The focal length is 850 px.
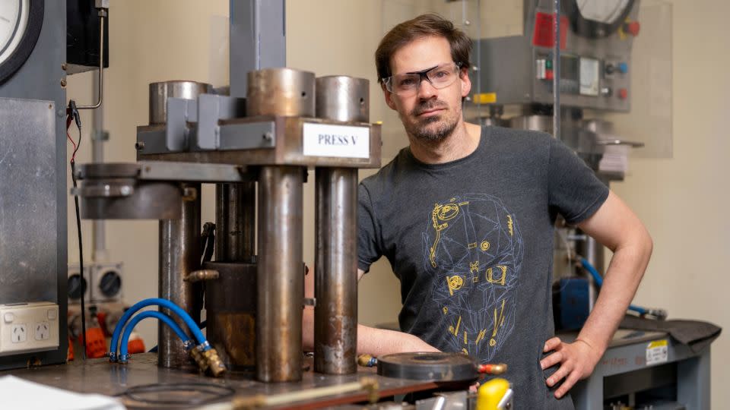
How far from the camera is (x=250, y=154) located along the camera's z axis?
3.90 feet

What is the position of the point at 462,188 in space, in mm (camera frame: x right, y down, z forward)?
(216, -36, 1883)

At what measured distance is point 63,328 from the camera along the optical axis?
1497 millimetres

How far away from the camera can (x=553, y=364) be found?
1849 millimetres

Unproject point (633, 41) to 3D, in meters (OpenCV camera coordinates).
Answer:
(0.93, -0.57, 2.95)

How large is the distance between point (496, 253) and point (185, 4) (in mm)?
1428

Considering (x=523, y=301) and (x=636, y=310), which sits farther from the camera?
(x=636, y=310)

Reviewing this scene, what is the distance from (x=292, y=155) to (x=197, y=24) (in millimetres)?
1684

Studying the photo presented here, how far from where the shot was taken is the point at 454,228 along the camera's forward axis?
1854 millimetres

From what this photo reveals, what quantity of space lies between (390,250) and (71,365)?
78 cm

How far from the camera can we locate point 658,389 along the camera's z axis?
2789 millimetres

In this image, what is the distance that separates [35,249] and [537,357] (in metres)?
1.03

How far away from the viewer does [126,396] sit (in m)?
1.10

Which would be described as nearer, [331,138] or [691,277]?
[331,138]

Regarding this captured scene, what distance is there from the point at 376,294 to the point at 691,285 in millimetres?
1299

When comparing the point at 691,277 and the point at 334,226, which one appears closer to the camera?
the point at 334,226

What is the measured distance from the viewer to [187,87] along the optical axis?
1.39 metres

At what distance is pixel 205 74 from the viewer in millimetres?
2686

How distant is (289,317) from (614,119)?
2018mm

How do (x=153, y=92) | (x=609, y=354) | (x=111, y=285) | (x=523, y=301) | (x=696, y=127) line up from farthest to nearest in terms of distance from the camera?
1. (x=696, y=127)
2. (x=111, y=285)
3. (x=609, y=354)
4. (x=523, y=301)
5. (x=153, y=92)

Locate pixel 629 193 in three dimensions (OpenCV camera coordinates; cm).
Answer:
(108, -5, 350)

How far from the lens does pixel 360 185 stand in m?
2.01

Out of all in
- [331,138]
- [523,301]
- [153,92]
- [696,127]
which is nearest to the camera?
[331,138]
